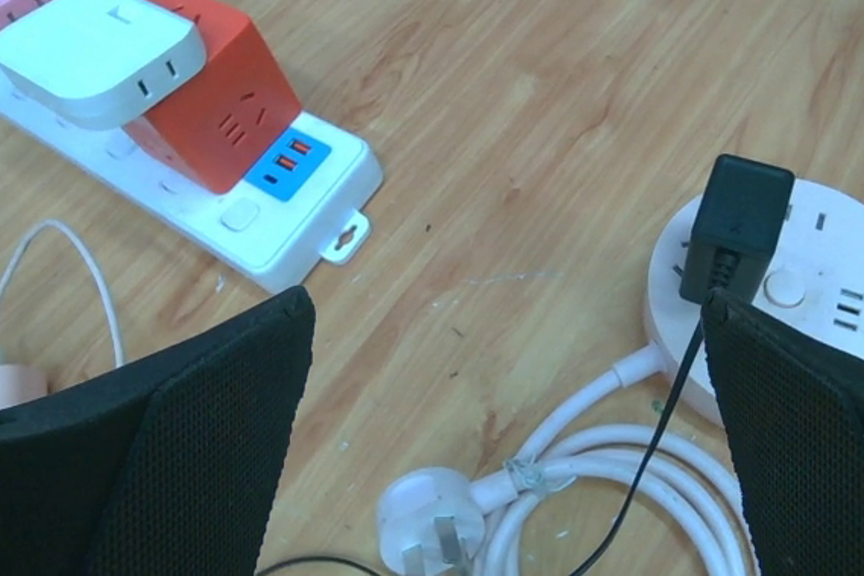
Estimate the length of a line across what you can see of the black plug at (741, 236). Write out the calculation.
Actual size ≈ 2.5 cm
Edges: (694, 222), (775, 247)
Size in the image = √((775 − 694)² + (247 − 222)²) = 85 px
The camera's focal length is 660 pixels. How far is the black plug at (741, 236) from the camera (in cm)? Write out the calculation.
Distance from the camera = focal length × actual size ÷ size in the image = 660 × 2.5 ÷ 85 = 19.4 cm
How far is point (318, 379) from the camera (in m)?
0.28
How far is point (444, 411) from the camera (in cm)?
26.7
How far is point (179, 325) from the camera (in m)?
0.30
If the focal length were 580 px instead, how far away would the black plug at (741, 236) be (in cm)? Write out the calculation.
Distance from the camera = focal length × actual size ÷ size in the image = 580 × 2.5 ÷ 85 = 17.1 cm
